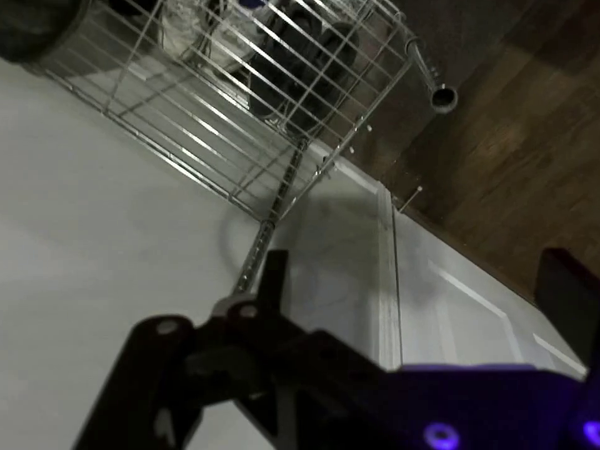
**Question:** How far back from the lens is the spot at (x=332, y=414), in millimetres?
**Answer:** 84 mm or so.

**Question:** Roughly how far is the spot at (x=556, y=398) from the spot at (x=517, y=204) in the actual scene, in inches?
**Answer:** 54.2 in

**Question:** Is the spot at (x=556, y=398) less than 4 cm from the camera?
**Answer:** No.

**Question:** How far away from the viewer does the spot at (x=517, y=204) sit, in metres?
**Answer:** Looks like 1.322 m.

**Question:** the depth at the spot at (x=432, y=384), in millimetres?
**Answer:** Around 91 mm.

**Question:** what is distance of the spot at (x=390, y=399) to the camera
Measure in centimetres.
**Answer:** About 7.8 cm.

